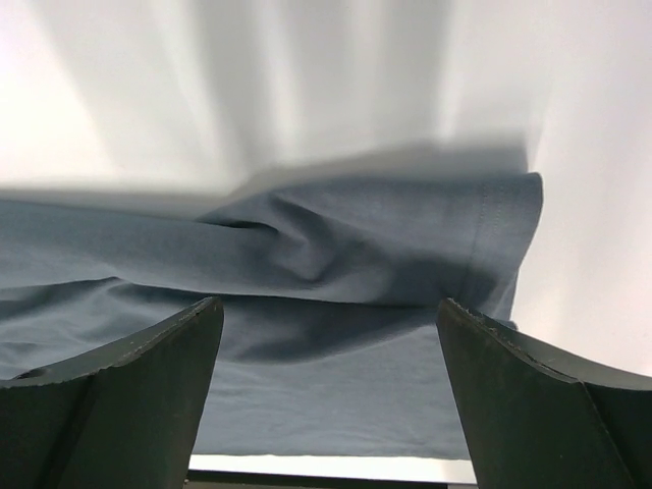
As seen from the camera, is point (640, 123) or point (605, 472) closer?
point (605, 472)

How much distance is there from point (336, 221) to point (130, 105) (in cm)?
10.1

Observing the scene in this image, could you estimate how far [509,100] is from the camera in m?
0.153

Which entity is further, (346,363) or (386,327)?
(346,363)

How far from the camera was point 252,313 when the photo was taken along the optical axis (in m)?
0.214

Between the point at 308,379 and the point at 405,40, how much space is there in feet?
0.781

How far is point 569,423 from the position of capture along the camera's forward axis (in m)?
0.070

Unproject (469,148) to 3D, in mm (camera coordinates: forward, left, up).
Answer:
(168, -65, 45)

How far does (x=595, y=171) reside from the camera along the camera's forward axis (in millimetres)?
170

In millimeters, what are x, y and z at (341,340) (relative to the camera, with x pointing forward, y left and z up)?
(208, -13, -45)

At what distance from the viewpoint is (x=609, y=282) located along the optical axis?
0.700 feet

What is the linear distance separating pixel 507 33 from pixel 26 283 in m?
0.262

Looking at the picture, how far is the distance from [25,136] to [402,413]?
305mm

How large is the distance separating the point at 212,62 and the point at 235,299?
113 millimetres

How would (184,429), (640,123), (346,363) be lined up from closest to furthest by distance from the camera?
(184,429) < (640,123) < (346,363)

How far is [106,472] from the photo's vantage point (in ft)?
0.259

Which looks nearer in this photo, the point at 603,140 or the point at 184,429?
the point at 184,429

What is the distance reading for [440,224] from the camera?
173 millimetres

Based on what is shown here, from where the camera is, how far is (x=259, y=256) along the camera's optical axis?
191mm

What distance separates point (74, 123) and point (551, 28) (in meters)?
0.196

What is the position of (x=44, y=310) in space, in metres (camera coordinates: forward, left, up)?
(0.239, 0.158, -0.033)

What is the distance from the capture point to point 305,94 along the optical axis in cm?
16.0

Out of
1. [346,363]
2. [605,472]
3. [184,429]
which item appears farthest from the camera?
[346,363]
